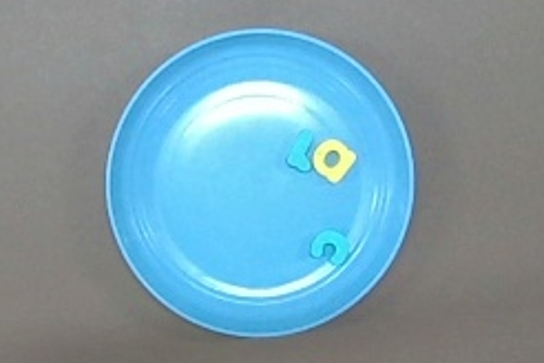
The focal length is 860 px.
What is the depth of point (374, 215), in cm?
56.5
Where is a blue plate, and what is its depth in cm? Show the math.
Position in the image: (259, 187)
Endpoints: (259, 29), (259, 335)
Span in the image = 335 - 29 = 306 px
Real span ≈ 19.7 cm
Distance = focal length * real span / span in the image = 860 * 19.7 / 306 = 55.4 cm
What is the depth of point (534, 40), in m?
0.56
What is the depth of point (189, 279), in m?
0.57
